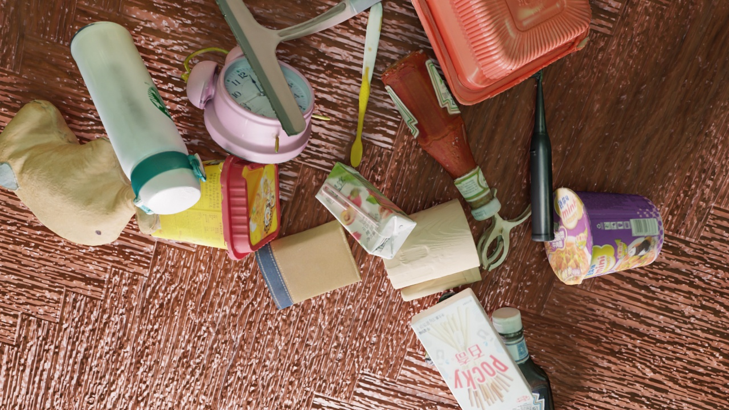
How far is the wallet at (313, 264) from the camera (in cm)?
65.3
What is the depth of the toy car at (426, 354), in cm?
66.9
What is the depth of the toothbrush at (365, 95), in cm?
61.2
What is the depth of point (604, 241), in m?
0.557
